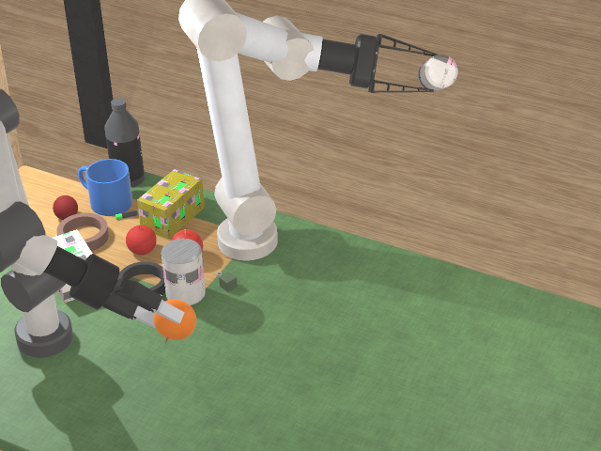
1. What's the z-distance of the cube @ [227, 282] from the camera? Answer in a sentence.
Measured from the camera, the cube @ [227, 282] is 2.46 meters away.
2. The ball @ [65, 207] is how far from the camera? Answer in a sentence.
The camera is separated from the ball @ [65, 207] by 2.64 meters.
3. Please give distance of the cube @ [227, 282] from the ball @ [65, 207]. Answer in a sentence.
The distance from the cube @ [227, 282] to the ball @ [65, 207] is 0.41 meters.
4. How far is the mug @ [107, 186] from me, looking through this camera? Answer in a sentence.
Relative to the camera, the mug @ [107, 186] sits at a depth of 2.63 meters.
